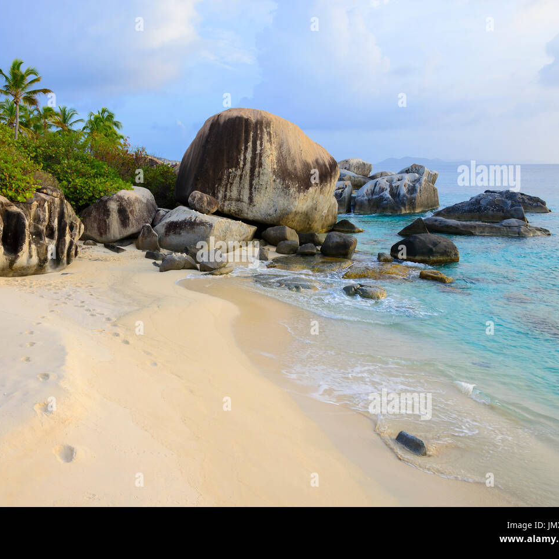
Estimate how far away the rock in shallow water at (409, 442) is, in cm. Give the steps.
Opposite edges: (397, 433), (426, 453)
Physical size ≈ 36.2 cm
Size in pixels = √((426 − 397)² + (453 − 433)²) = 35 px
Focal length ≈ 450 px
Distance = focal length × physical size / size in pixels = 450 × 36.2 / 35 = 465.4 cm
